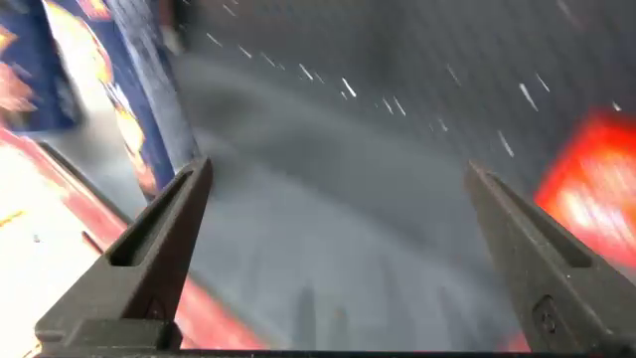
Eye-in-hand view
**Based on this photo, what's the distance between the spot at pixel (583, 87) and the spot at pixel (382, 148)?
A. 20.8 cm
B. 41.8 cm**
A.

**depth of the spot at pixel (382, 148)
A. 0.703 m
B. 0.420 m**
B.

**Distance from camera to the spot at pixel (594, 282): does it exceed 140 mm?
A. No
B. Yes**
A.

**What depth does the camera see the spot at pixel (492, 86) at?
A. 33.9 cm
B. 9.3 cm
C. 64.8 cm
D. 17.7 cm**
A.

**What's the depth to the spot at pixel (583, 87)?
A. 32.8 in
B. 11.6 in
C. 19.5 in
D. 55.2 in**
B.

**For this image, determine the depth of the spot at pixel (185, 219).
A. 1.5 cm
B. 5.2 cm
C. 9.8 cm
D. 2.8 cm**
C.

